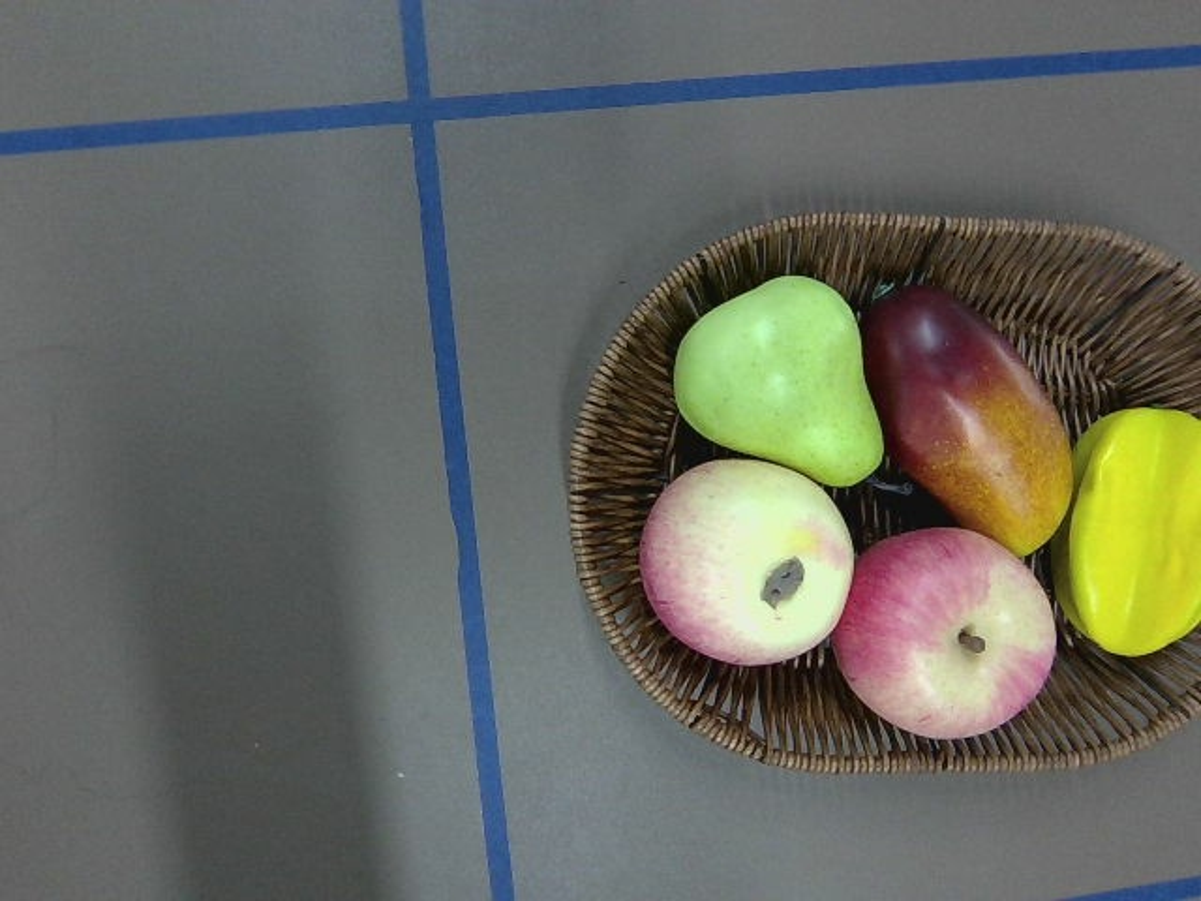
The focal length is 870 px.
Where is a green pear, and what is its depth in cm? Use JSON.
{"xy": [770, 366], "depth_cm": 32.1}
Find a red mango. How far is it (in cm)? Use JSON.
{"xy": [972, 427], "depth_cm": 33.9}
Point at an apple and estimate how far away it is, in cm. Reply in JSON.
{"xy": [744, 552], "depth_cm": 31.5}
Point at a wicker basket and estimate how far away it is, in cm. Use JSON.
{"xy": [1094, 305], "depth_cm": 38.4}
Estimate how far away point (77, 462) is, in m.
0.37
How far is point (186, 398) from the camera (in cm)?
37.8
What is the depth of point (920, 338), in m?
0.34
